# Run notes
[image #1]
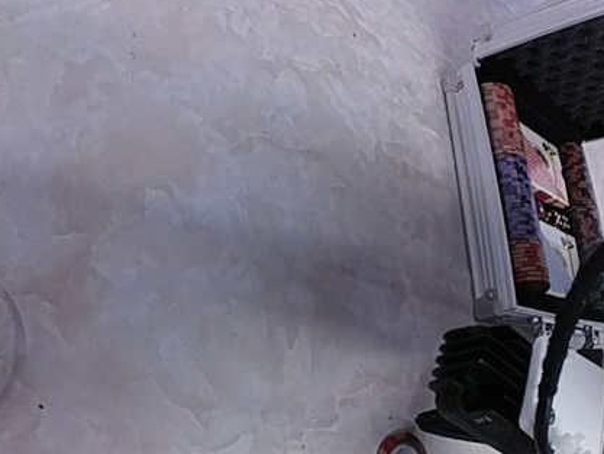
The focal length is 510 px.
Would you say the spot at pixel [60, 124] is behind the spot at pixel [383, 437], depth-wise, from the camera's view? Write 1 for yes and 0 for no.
0

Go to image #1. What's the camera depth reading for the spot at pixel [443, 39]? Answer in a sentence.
It's roughly 17.4 inches from the lens.

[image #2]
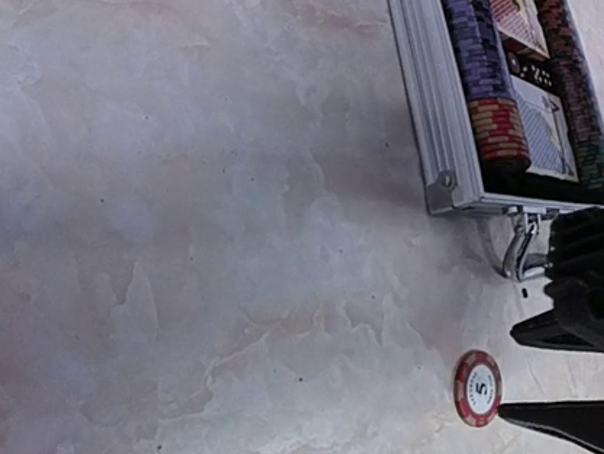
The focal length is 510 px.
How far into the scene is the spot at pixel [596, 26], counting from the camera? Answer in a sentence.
Its depth is about 21.0 inches.

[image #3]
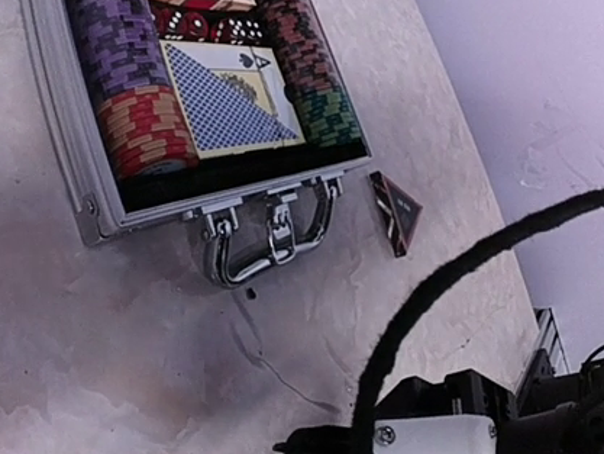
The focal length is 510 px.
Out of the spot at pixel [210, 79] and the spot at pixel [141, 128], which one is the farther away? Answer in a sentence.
That would be the spot at pixel [210, 79].

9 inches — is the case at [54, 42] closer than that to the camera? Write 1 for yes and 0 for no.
1

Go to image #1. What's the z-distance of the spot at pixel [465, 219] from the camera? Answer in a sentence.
It's roughly 14.1 inches from the lens.

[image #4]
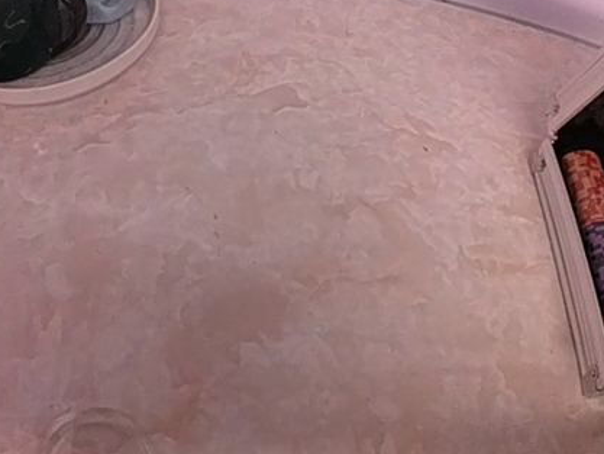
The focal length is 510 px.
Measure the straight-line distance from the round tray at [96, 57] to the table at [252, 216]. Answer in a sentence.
The distance is about 7.4 inches.

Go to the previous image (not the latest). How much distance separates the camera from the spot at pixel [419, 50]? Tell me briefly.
Roughly 23.1 inches.

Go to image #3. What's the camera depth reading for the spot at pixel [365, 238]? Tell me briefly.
14.5 inches from the camera.

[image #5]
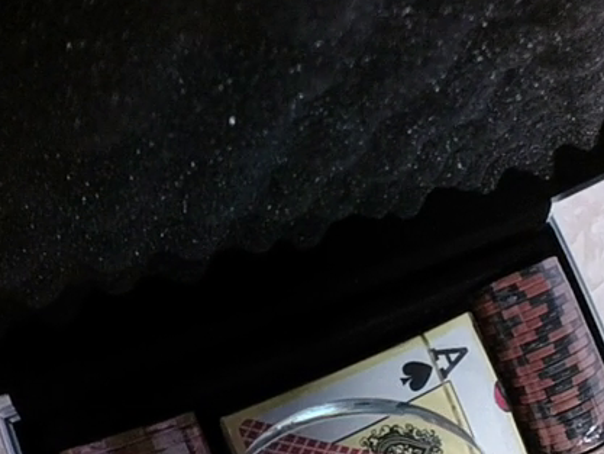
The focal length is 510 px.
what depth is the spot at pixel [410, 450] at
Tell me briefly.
About 5.6 inches from the camera.

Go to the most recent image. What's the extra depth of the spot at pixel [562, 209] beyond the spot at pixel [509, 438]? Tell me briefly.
Around 3.4 inches deeper.

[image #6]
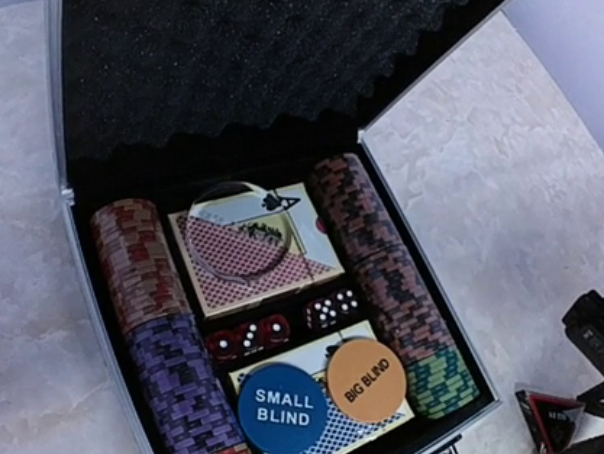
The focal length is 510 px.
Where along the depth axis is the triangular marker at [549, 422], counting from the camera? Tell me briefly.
Depth: 12.6 inches.

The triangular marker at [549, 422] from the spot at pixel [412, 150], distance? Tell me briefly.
9.5 inches

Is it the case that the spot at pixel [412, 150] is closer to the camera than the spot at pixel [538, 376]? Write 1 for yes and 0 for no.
0

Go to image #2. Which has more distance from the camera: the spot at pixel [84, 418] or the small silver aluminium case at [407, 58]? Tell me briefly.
The small silver aluminium case at [407, 58], I'd say.

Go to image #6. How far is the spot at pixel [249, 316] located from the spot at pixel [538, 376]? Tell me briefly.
Roughly 8.9 inches.

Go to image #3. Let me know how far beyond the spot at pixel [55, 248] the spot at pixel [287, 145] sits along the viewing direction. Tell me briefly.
by 3.8 inches

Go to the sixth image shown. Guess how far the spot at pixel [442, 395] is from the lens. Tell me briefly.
Approximately 10.7 inches.

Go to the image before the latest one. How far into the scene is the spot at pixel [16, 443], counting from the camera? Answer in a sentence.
I'd say 4.3 inches.

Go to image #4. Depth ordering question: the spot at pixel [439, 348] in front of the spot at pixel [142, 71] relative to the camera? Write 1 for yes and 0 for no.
1

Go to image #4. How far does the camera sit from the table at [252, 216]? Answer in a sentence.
Its depth is about 13.0 inches.

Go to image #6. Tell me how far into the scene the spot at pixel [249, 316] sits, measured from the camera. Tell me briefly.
11.3 inches or so.

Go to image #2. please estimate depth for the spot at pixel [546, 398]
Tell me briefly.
Looks like 11.3 inches.

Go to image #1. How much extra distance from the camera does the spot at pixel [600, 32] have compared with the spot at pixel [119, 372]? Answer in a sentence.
The spot at pixel [600, 32] is farther by 5.5 inches.

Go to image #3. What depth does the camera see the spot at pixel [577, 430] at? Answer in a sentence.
It's about 6.8 inches away.

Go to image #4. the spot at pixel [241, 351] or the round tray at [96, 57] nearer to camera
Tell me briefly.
Looks like the spot at pixel [241, 351].

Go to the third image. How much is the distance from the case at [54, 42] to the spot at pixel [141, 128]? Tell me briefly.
~2.2 inches

